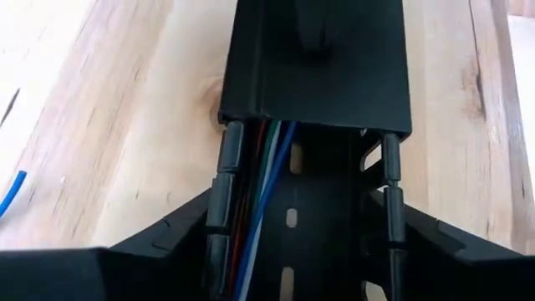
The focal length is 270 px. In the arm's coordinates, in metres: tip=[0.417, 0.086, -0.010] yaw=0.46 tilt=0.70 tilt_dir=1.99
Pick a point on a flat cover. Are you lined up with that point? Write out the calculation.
Flat cover: pixel (317, 75)
Spot straight below the gripper: (294, 200)
Offset right in the image ≈ 0.002 m
Offset up in the image ≈ 0.027 m
Image right, in the arm's axes = (cos(yaw), sin(yaw)) = (cos(0.46), sin(0.46)) = (0.896, 0.444)
Image up, in the arm's axes = (-sin(yaw), cos(yaw)) = (-0.444, 0.896)
Move = offset right · image right + offset up · image up = 0.002 · (0.896, 0.444) + 0.027 · (-0.444, 0.896) = (-0.010, 0.025) m
New position = tip + move = (0.417, 0.086) + (-0.010, 0.025) = (0.407, 0.111) m
Distance to move = √((-0.010)² + 0.025²) = 0.027 m
Lined up (within 0.02 m)? 0.027 ≥ 0.02, so no
